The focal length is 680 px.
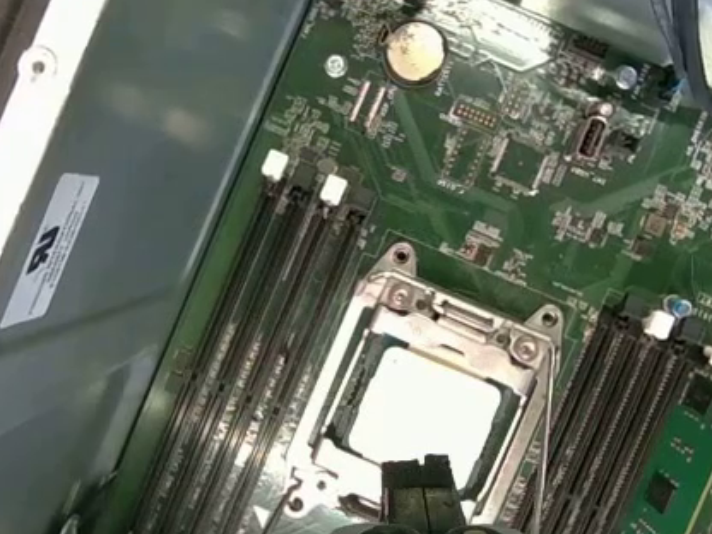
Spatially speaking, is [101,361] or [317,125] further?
[317,125]

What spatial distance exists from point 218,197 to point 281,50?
0.177ft

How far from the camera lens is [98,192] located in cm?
13.6

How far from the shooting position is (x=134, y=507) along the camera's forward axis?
0.243 metres

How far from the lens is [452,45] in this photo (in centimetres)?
23.0

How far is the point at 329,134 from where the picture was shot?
0.234 metres

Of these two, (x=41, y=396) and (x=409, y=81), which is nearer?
(x=41, y=396)

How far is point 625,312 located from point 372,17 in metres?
0.130

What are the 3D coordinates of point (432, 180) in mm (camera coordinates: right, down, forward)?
(26, -30, 233)

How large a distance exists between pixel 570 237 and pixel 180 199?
5.14 inches

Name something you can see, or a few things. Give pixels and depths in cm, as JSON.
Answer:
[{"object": "cpu cover", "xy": [454, 305], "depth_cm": 22.9}, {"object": "chip", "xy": [418, 411], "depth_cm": 23.0}]

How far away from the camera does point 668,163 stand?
0.230 meters

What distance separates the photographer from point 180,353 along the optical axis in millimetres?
240

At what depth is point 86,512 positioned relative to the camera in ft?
0.785

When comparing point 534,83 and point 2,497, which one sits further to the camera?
point 534,83

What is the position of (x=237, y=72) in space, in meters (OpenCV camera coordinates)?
(-0.034, -0.055, 0.192)

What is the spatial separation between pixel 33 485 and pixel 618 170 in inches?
7.93

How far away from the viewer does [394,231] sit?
0.235m
